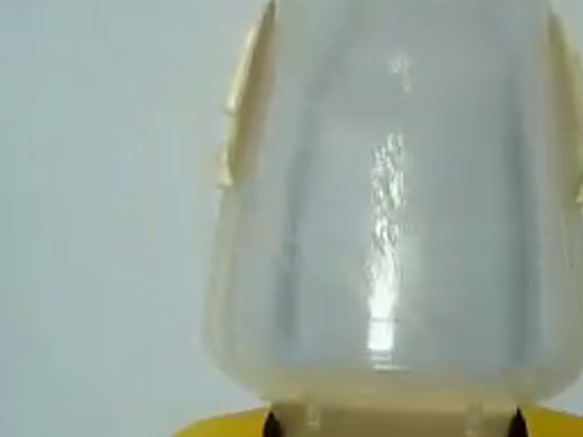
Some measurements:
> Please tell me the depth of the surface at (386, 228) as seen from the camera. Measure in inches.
Depth: 7 in.
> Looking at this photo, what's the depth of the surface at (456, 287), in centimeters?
The camera is 16 cm from the surface at (456, 287).
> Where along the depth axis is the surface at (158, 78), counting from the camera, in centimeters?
The surface at (158, 78) sits about 28 cm away.
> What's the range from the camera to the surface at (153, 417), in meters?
Its depth is about 0.21 m.
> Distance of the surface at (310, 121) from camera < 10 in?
yes
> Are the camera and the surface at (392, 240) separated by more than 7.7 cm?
yes
